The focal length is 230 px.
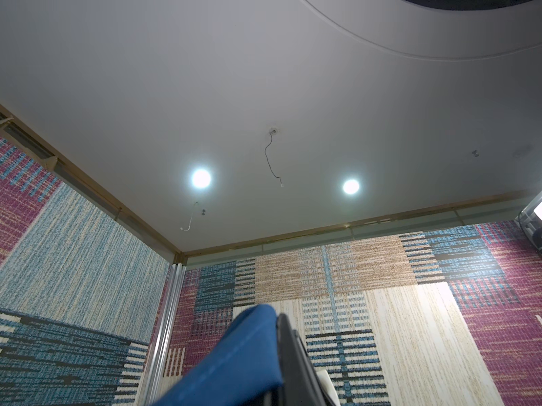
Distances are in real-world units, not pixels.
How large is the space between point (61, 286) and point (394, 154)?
2.104 m

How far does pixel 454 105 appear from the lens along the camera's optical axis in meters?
1.569

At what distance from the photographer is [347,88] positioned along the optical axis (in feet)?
4.821

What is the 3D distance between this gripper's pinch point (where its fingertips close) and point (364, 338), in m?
0.551

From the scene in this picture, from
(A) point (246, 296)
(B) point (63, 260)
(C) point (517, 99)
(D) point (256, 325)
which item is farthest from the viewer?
(C) point (517, 99)

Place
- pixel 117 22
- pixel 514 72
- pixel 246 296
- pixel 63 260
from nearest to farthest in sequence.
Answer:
pixel 63 260 → pixel 246 296 → pixel 117 22 → pixel 514 72

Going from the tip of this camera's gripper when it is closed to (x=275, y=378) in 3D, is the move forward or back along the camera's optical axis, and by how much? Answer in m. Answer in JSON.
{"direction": "back", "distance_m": 0.030}

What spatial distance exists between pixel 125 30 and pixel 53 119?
89.3cm

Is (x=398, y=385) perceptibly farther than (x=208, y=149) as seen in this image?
No

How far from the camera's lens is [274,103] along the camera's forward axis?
5.062ft

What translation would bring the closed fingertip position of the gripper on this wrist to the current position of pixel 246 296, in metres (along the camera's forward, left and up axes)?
(0.580, 0.072, -0.206)

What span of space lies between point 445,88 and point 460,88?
0.335 ft

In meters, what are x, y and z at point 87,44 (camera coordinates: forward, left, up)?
(1.270, 1.027, 0.832)

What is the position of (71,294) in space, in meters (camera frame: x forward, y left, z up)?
(0.466, 0.397, -0.171)

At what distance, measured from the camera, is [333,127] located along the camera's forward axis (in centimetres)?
168.8

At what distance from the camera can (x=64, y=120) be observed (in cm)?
161.3

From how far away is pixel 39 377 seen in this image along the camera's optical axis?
1.324 ft

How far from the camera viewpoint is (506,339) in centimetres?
47.1

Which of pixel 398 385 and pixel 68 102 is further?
pixel 68 102

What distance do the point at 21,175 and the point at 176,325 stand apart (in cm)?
50.8

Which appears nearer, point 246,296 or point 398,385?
point 398,385

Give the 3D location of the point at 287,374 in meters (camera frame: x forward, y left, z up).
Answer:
(0.066, -0.005, -0.046)

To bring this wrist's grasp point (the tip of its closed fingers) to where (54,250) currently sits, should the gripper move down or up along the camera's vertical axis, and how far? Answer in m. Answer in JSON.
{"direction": "down", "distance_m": 0.036}

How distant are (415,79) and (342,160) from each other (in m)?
0.721

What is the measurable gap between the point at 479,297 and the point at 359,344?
294 mm

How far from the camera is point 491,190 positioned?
2.263m

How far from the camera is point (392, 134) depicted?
1.742 m
